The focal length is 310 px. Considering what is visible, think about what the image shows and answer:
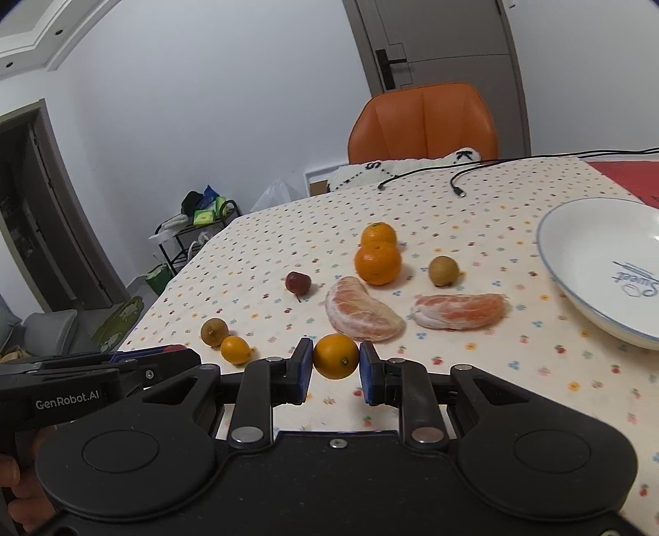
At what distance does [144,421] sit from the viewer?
0.173ft

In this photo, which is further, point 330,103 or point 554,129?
point 330,103

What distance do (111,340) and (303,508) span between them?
2608mm

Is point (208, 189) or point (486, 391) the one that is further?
point (208, 189)

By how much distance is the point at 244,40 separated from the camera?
1354 mm

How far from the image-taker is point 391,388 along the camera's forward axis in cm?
9.5

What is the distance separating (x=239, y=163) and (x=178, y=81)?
0.733 meters

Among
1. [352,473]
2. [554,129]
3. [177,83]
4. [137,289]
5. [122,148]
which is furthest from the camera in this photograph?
[137,289]

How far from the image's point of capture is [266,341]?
26.6 centimetres

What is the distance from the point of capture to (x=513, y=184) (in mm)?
393

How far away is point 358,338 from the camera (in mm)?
232

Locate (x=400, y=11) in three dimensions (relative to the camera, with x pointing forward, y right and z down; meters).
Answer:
(1.181, 0.328, -1.398)

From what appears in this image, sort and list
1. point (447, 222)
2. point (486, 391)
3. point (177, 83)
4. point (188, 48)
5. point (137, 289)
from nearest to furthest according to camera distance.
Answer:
1. point (486, 391)
2. point (447, 222)
3. point (188, 48)
4. point (177, 83)
5. point (137, 289)

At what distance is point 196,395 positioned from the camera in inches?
2.77

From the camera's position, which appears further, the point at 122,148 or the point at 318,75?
the point at 122,148

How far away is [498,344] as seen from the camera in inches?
7.53

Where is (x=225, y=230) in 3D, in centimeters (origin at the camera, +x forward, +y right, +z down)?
(57.6, -22.3, -8.2)

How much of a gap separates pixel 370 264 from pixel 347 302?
44 millimetres

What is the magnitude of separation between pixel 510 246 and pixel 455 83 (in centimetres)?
76.3

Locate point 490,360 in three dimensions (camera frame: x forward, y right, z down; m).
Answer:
(0.182, 0.101, 0.059)

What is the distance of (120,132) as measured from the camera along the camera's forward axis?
5.588 ft

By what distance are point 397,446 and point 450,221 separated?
1.097ft

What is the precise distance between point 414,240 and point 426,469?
31.0cm
